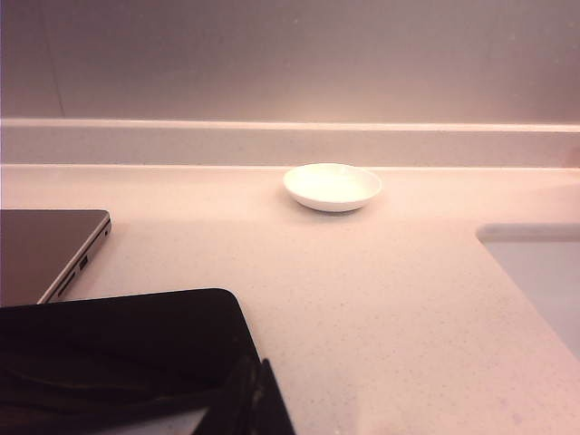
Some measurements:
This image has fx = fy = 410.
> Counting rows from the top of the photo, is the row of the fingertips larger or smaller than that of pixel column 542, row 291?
The row number is larger for the fingertips.
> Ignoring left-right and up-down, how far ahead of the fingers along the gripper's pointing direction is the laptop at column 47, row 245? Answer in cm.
The laptop at column 47, row 245 is 18.0 centimetres ahead.
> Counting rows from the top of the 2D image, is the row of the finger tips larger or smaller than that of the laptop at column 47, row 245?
The row number is larger for the finger tips.
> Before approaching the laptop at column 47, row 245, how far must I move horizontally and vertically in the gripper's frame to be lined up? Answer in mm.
Move 175 millimetres left and 94 millimetres down.
